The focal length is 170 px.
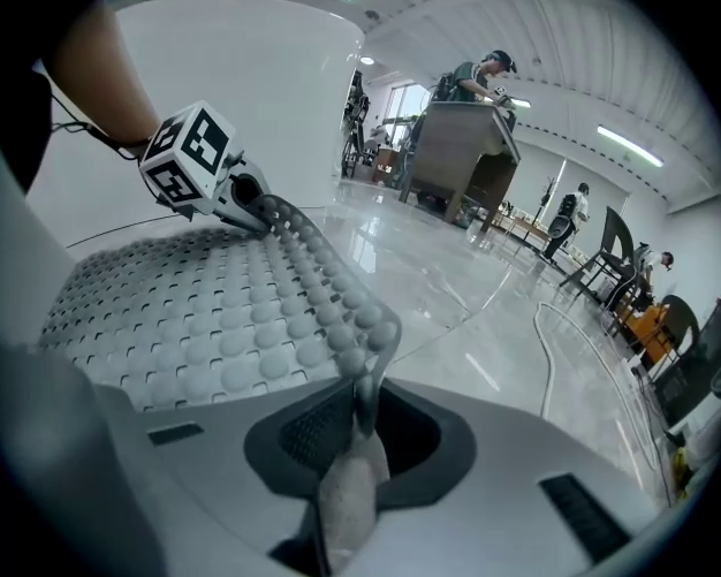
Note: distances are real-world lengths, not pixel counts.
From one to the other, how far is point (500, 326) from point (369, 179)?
413.7 cm

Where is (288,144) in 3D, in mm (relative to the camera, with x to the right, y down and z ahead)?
(-183, -367, 349)

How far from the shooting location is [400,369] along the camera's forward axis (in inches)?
5.36

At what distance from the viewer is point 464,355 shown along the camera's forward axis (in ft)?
0.552

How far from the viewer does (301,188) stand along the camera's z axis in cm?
44.1

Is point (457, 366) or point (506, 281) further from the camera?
point (506, 281)

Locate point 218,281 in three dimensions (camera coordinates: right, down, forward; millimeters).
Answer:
(-144, -7, 147)

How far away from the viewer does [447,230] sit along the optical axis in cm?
73.8

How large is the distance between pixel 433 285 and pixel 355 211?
0.422m

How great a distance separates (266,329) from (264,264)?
79 mm

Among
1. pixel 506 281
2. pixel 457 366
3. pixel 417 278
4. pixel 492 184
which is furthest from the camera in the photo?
pixel 492 184

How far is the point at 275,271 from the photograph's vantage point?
16.8 centimetres

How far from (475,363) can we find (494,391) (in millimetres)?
36

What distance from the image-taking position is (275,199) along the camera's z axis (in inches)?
9.26

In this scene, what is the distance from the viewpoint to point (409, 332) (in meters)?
0.180

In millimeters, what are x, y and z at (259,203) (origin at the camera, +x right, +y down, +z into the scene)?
(-156, -132, 231)

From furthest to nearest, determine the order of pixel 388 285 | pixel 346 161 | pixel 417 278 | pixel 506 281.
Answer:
1. pixel 346 161
2. pixel 506 281
3. pixel 417 278
4. pixel 388 285

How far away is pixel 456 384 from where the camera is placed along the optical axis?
0.138 m

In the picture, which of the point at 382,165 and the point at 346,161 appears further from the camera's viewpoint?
the point at 382,165

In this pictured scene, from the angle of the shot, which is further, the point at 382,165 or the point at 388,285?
the point at 382,165

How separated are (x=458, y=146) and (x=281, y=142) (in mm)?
979

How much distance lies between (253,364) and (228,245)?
0.538 ft

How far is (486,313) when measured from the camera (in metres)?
0.246
